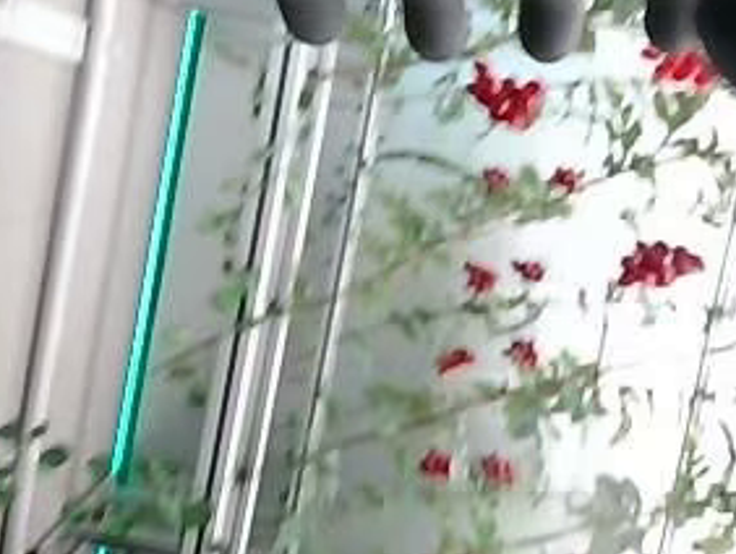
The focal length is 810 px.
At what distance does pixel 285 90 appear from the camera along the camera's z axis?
36.21 inches

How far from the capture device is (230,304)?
93.0cm

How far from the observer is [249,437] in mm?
958

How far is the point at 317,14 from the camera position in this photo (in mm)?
169

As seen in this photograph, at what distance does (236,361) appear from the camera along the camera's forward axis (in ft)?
3.047

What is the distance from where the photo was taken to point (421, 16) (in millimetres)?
183

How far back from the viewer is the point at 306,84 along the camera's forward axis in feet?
3.008
